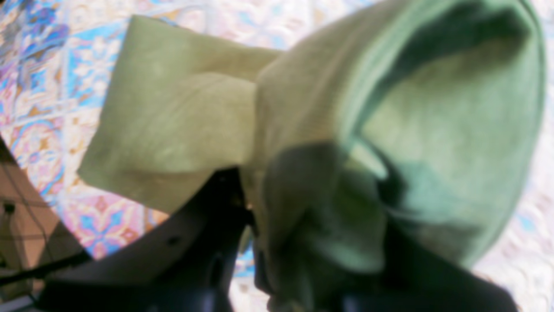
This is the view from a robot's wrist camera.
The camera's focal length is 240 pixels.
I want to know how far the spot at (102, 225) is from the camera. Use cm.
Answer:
Depth: 24.1 cm.
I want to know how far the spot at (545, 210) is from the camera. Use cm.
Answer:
17.5 cm.
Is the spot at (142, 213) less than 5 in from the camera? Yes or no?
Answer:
no
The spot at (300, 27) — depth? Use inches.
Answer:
I'd say 8.5 in.
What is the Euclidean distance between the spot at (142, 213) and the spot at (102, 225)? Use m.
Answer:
About 0.048 m, straight-line.
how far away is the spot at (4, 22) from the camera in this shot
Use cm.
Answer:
I'd estimate 27.7 cm.
